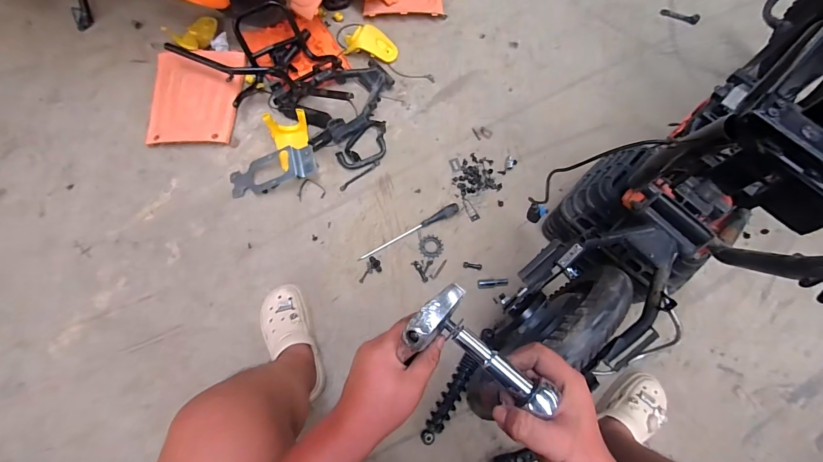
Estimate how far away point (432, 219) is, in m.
0.961
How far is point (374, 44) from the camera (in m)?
1.134
